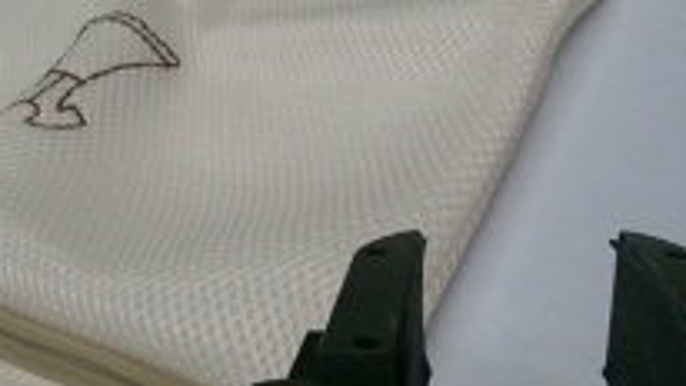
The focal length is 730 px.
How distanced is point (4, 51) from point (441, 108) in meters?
0.221

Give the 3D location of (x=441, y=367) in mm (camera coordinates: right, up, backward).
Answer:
(26, -46, -185)

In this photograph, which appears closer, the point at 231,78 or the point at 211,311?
the point at 211,311

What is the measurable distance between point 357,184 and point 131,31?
155 millimetres

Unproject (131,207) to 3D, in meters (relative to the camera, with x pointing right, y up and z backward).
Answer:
(-0.071, -0.006, -0.262)

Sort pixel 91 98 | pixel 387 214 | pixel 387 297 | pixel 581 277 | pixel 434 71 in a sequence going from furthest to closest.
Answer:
pixel 91 98 → pixel 434 71 → pixel 387 214 → pixel 581 277 → pixel 387 297

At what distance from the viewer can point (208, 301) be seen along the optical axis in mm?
202

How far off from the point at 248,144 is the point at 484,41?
0.310 feet

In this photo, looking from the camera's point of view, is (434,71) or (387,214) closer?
(387,214)

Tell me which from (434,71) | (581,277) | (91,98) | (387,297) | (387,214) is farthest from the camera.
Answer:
(91,98)

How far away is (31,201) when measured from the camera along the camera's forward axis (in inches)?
10.38

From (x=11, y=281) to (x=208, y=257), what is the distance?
63mm

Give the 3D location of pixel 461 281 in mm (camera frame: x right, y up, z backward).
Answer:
(34, -25, -204)

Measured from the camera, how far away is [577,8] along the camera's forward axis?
27.4 cm

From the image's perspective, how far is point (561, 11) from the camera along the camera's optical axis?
0.856 feet

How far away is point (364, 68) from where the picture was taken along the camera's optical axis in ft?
0.946

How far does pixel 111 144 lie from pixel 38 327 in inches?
3.45

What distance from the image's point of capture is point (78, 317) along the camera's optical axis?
0.221 metres

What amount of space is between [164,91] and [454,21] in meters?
0.125

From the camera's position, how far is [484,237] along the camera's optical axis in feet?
0.703

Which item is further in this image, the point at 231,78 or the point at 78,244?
the point at 231,78

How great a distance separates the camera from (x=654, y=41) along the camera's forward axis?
0.259m

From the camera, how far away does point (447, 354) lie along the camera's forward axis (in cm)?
18.8
